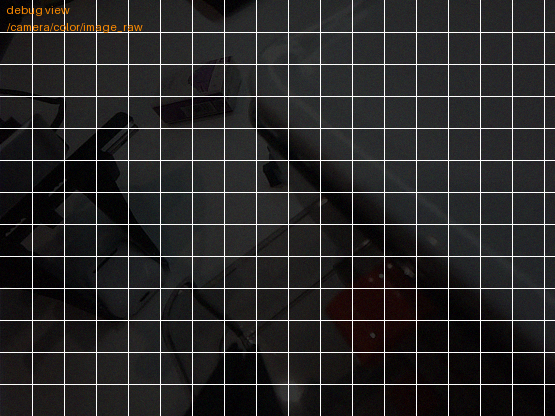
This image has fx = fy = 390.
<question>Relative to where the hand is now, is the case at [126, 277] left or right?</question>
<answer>Left, as far as I can tell.</answer>
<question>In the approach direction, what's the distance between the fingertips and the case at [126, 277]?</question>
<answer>Looks like 13.7 centimeters.</answer>
